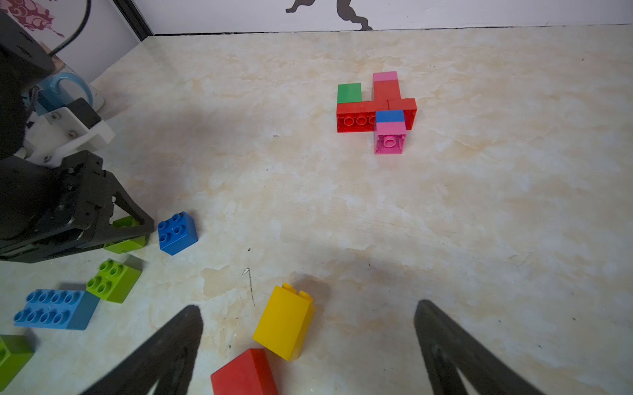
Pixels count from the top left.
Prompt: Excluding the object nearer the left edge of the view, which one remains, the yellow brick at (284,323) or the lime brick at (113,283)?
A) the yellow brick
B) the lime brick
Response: A

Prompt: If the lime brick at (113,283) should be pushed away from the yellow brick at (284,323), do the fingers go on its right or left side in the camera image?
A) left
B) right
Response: B

